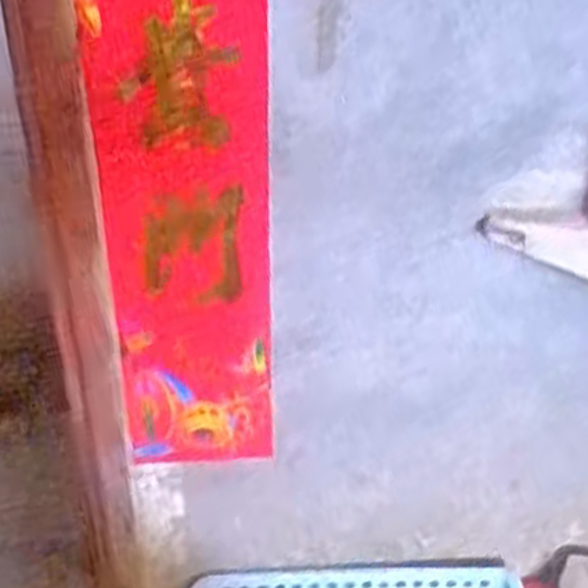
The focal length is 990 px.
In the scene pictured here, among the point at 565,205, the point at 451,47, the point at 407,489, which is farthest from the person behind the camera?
the point at 407,489

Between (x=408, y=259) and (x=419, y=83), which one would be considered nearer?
(x=419, y=83)

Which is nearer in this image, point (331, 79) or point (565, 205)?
point (331, 79)

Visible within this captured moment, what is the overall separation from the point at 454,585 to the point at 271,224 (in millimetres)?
360

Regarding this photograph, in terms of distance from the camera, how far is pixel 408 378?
2.255 ft

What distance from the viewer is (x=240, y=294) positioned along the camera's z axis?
63.9 centimetres

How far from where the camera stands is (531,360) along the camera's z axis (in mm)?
689

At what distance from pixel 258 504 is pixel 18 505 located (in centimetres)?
106.4

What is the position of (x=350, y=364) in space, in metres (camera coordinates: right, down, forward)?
(0.040, 0.049, 0.685)

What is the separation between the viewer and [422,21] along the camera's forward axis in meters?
0.544

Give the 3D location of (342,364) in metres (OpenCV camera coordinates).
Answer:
(0.034, 0.049, 0.685)

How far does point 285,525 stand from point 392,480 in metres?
0.092

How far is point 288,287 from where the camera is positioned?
651 mm

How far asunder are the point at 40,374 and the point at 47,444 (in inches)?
6.68

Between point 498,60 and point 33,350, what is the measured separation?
1.466 meters

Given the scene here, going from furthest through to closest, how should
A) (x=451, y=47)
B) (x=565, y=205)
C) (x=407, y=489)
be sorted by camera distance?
(x=407, y=489)
(x=565, y=205)
(x=451, y=47)

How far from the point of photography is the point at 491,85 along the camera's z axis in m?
0.572

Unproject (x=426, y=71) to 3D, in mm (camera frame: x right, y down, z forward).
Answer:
(76, -127, 566)

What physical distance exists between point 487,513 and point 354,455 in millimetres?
133

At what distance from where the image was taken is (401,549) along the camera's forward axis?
31.39 inches

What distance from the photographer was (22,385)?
1.865 metres

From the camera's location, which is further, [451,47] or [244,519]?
[244,519]

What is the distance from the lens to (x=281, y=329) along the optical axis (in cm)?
67.4
